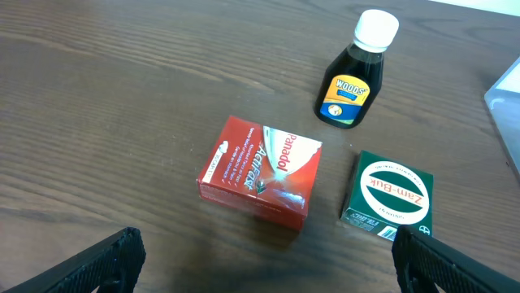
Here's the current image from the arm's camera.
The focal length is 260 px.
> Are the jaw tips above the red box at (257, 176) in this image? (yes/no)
No.
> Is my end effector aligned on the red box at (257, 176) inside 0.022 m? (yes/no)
no
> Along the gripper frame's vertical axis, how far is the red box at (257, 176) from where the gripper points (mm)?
For the arm to point straight at the red box at (257, 176), its up/down shift in the end effector's frame is 38 mm down.
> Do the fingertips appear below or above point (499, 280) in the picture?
The fingertips appear above point (499, 280) in the picture.
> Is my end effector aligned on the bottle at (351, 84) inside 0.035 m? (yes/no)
no
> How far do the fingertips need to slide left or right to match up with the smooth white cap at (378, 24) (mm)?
The left-right offset of the smooth white cap at (378, 24) with respect to the end effector is 90 mm right.
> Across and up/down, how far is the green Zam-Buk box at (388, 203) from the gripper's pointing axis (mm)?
The sideways and vertical offset from the gripper's axis to the green Zam-Buk box at (388, 203) is 100 mm right and 58 mm down.
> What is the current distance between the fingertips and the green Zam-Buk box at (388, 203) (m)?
From the end effector fingertips to the green Zam-Buk box at (388, 203) it is 0.151 m.
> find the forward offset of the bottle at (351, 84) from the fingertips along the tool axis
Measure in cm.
Ignoring sideways offset, the bottle at (351, 84) is ahead of the fingertips along the tool axis by 16.8 cm.
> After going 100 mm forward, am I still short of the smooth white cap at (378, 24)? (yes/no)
yes
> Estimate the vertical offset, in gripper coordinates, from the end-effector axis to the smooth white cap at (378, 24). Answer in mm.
The TCP, moving up or down in the end effector's frame to center on the smooth white cap at (378, 24), needs to go 68 mm up.
